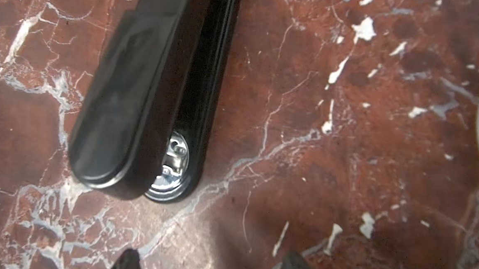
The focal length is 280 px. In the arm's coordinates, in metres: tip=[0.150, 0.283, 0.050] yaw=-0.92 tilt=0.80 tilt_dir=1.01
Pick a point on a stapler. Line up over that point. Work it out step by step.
Stapler: at (140, 133)
Going straight down, the gripper lands at: (232, 241)
Offset right in the picture ≈ -0.015 m
Offset up in the picture ≈ 0.039 m
Picture right, in the arm's axes = (cos(yaw), sin(yaw)) = (cos(-0.92), sin(-0.92)) = (0.606, -0.796)
Picture up, in the arm's axes = (-sin(yaw), cos(yaw)) = (0.796, 0.606)
Move = offset right * picture right + offset up * picture up = -0.015 * (0.606, -0.796) + 0.039 * (0.796, 0.606) = (0.022, 0.036) m
Goal = tip + move = (0.150, 0.283) + (0.022, 0.036) = (0.172, 0.319) m
Distance to move = sqrt(0.022^2 + 0.036^2) = 0.042 m
Lined up before the move (within 0.02 m)? 0.042 >= 0.02, so no
